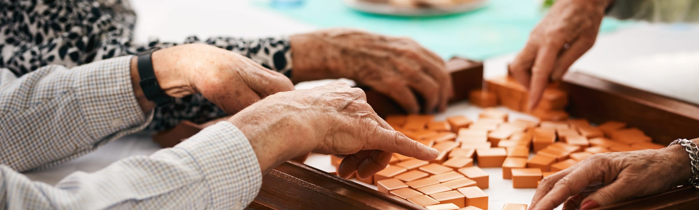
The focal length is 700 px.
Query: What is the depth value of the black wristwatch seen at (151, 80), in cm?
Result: about 64.8 cm
